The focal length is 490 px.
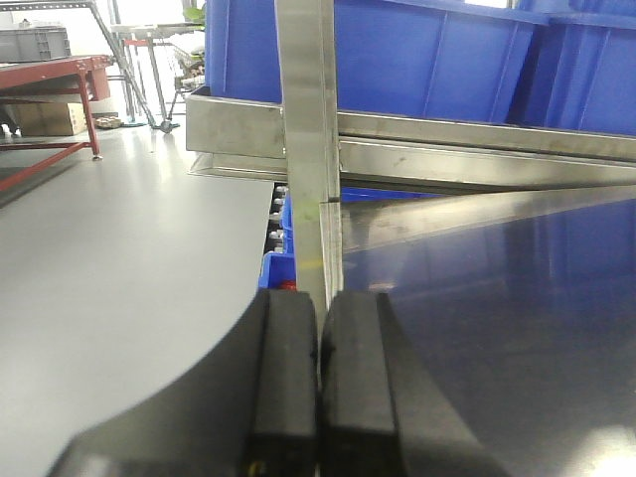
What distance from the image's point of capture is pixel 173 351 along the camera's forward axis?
1484mm

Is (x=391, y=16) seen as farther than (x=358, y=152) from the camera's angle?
Yes

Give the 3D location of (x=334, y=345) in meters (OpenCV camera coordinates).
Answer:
(0.006, 0.024, 0.091)

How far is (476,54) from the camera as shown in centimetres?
66.7

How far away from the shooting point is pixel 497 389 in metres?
0.295

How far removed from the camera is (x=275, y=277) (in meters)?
1.066

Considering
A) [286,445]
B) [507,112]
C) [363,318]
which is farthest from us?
[507,112]

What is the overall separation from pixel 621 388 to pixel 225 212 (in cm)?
228.8

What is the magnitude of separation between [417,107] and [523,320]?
403mm

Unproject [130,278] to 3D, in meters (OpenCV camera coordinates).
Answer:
(-0.664, 0.243, 1.892)

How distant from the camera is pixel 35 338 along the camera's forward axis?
155.8cm

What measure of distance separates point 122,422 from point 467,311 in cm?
33.6

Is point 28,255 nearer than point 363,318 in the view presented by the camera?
No

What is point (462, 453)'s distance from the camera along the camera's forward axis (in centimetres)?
6.6

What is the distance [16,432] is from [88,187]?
6.473 feet

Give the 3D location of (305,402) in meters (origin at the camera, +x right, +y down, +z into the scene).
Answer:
(0.000, 0.030, 0.078)

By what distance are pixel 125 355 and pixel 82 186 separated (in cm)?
180.5

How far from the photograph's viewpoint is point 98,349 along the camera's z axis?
59.06 inches

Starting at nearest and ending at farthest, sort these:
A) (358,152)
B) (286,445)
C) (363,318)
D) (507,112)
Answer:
(286,445)
(363,318)
(358,152)
(507,112)

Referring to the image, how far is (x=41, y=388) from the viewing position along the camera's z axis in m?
1.347

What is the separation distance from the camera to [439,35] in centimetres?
65.3

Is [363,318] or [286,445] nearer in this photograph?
[286,445]

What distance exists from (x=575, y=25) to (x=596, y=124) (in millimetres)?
133
